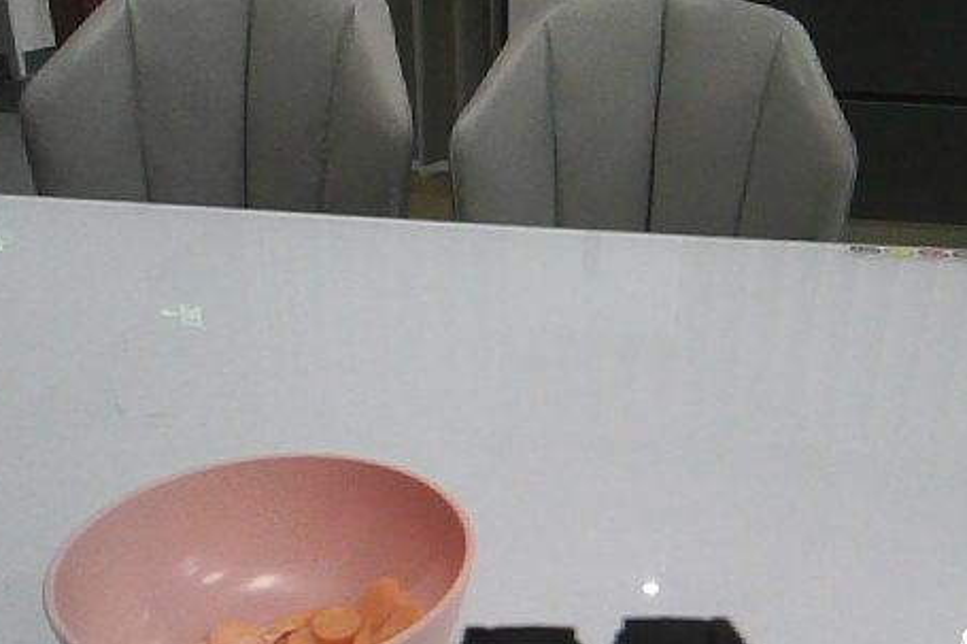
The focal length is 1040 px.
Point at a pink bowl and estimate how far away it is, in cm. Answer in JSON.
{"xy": [262, 536], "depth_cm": 40.9}
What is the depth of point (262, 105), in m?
1.373
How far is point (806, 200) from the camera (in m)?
1.226
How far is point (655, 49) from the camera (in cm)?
131.5
